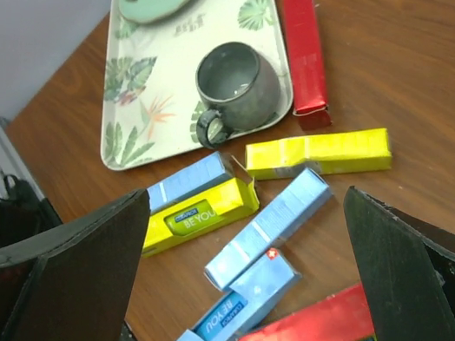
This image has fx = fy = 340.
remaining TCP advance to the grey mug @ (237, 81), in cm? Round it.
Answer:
28 centimetres.
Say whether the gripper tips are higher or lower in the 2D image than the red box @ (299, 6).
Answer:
Lower.
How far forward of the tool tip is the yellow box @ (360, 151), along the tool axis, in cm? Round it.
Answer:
15 centimetres.
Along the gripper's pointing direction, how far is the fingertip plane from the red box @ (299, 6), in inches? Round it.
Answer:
14 inches.
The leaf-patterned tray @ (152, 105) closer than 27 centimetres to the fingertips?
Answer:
Nope.
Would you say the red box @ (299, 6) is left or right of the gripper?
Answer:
Right.
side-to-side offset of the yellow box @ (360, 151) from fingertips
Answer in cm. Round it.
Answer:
Right 12 centimetres.
